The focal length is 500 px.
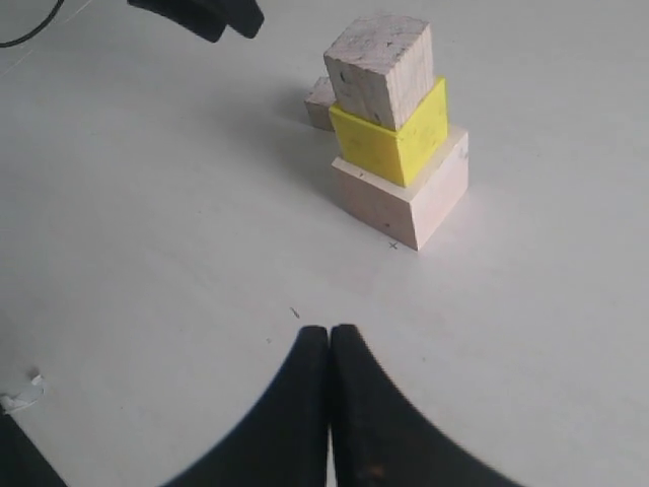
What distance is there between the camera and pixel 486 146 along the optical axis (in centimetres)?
48.4

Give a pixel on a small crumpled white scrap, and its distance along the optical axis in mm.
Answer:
(22,394), 464 mm

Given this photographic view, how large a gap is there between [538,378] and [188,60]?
0.564m

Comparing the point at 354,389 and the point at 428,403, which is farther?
the point at 428,403

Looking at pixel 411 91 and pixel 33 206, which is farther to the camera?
pixel 33 206

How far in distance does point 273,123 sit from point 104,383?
0.316 meters

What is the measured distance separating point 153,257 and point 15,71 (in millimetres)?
465

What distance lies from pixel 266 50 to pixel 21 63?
16.02 inches

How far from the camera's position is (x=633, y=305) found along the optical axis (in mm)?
378

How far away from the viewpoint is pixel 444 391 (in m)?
0.378

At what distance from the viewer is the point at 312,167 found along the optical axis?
52.3 centimetres

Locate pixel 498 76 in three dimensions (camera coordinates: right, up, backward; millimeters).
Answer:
(184, 155, -526)

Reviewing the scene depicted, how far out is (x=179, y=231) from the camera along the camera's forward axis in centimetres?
52.2

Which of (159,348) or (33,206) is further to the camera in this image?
(33,206)

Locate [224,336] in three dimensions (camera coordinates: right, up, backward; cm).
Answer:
(-8.7, -9.9, -44.7)

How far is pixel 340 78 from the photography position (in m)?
0.329

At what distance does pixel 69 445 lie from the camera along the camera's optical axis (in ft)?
1.402

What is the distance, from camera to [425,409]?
37.5cm
